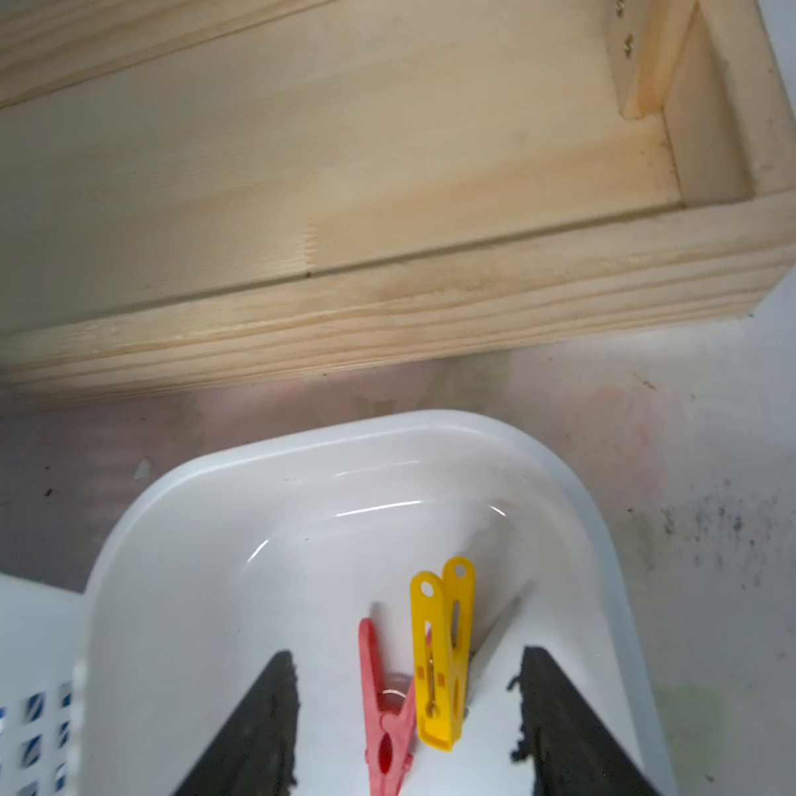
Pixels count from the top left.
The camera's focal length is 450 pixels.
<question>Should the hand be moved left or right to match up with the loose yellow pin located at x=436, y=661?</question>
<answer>right</answer>
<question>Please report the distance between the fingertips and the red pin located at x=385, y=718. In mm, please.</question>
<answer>~82 millimetres</answer>
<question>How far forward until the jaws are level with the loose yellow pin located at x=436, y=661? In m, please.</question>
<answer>~0.034 metres</answer>
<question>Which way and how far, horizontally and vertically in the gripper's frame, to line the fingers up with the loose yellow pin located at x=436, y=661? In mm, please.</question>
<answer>right: 12 millimetres / down: 45 millimetres</answer>
